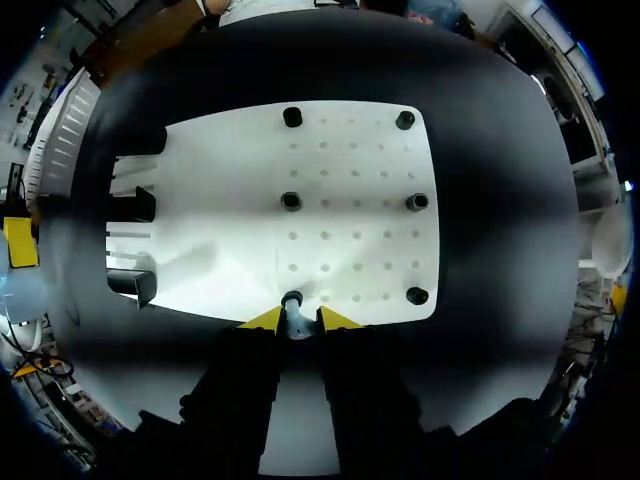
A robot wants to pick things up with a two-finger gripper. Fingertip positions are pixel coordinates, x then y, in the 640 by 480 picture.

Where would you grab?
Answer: [[154, 246], [157, 171]]

